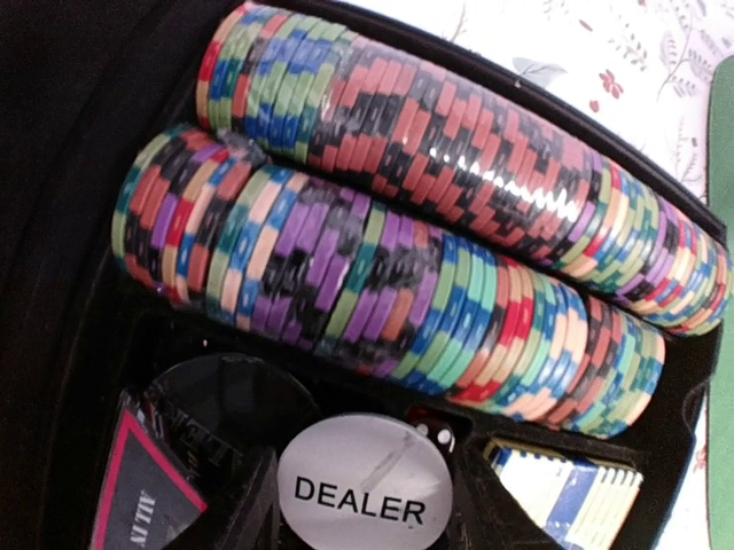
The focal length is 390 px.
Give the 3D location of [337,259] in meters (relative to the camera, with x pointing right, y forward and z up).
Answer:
(-0.005, 0.074, 0.002)

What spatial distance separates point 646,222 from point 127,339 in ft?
0.464

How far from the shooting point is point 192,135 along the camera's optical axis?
3.10 inches

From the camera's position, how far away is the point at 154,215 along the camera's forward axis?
0.070m

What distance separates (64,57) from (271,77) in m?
0.054

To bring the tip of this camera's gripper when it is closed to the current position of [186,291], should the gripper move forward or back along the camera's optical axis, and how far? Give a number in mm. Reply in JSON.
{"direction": "back", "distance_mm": 17}

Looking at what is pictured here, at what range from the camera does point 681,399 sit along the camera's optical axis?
102 mm

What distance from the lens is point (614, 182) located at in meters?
0.088

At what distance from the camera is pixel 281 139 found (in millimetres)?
89

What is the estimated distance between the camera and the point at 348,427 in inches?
3.50

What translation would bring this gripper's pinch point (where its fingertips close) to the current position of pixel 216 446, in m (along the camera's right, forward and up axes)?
(-0.041, 0.002, 0.003)

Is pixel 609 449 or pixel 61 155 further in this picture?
pixel 609 449

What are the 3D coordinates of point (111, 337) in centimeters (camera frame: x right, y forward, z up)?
(-6.2, 8.2, -1.7)

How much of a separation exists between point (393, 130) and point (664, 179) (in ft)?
0.336

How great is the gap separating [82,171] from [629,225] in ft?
0.452

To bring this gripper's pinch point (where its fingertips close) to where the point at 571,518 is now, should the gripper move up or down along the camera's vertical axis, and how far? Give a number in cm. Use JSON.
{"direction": "down", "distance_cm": 2.5}

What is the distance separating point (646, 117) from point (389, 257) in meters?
0.173

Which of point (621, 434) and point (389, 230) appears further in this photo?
point (621, 434)

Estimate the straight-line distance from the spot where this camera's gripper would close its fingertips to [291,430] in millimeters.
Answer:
22

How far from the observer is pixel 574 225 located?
89 mm

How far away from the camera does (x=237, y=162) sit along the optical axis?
0.249 ft

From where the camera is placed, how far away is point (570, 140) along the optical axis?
89mm

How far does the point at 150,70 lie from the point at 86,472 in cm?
10.6

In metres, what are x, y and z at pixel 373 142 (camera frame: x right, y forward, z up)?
(0.002, 0.085, 0.029)

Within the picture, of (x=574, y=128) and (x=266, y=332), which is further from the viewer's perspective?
(x=574, y=128)
